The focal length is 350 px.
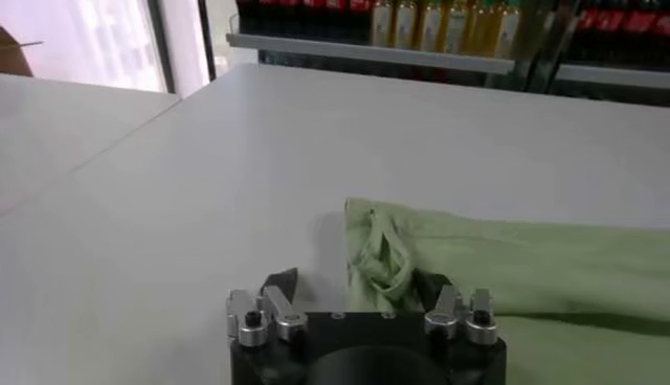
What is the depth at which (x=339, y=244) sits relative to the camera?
0.899 ft

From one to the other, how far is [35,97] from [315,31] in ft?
2.656

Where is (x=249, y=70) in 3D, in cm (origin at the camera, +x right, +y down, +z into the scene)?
(-14.8, -22.0, 59.5)

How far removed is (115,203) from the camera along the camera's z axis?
298mm

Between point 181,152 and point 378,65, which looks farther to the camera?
point 378,65

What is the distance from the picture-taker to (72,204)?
29.3 centimetres

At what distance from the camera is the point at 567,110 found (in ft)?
1.723

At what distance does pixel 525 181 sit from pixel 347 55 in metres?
0.859

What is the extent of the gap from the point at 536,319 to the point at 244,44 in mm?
1155

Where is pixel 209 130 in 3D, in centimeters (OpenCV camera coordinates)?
(-15.1, -8.2, 41.5)

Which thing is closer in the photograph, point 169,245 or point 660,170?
point 169,245

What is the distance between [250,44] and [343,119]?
82.6 cm

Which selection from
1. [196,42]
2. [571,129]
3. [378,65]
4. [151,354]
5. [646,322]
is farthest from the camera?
[196,42]

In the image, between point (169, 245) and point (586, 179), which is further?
point (586, 179)

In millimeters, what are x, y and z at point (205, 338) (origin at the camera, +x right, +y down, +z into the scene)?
(-77, 84, 205)

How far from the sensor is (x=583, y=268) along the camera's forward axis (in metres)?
0.250

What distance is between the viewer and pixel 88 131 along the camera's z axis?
15.72 inches

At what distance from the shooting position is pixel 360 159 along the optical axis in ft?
1.243

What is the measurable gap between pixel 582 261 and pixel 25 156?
1.702 ft

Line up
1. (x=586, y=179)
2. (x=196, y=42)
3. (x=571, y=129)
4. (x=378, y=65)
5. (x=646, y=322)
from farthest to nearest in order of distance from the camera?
(x=196, y=42)
(x=378, y=65)
(x=571, y=129)
(x=586, y=179)
(x=646, y=322)

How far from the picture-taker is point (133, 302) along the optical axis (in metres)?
0.221

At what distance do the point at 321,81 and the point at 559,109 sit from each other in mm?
374

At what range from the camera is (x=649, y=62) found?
3.256ft
